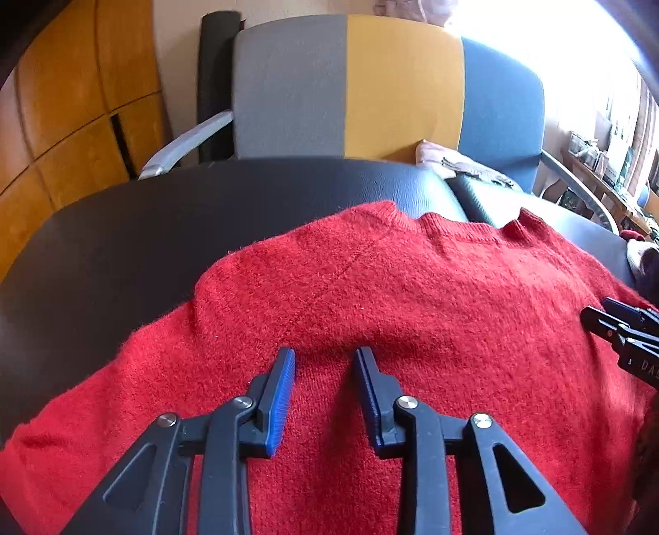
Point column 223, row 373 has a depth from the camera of 12.0 cm.
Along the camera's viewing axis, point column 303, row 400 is 11.6 cm out.
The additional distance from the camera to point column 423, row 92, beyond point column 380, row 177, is 31.5 cm.
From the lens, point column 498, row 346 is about 12.5 cm away.
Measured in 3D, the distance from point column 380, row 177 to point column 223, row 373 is 24.6 cm.
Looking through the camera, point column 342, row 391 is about 11.8 cm away.
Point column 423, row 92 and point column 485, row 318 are 79.0 cm apart.
